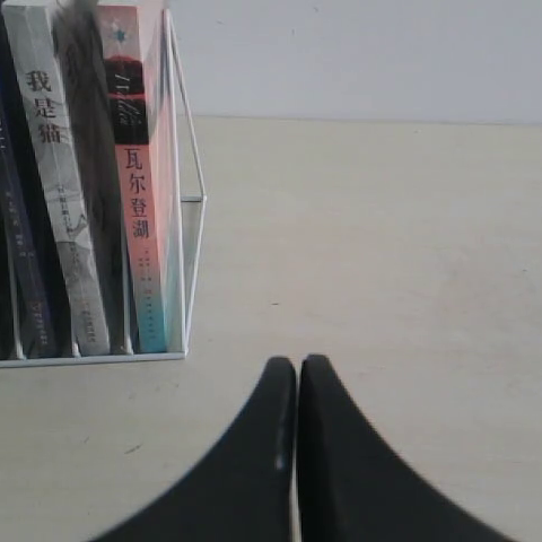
[request] If the arm adds an item to the right end of the row formed by the red-orange-spined book at (x=137, y=192) and the grey-spined book at (x=51, y=182), which one does it go next to, the red-orange-spined book at (x=137, y=192) or the grey-spined book at (x=51, y=182)?
[reply] The red-orange-spined book
[request] Asked to hand over the left-hand one of the two as seen in the picture, which would you give, the grey-spined book at (x=51, y=182) or the red-orange-spined book at (x=137, y=192)?
[reply] The grey-spined book
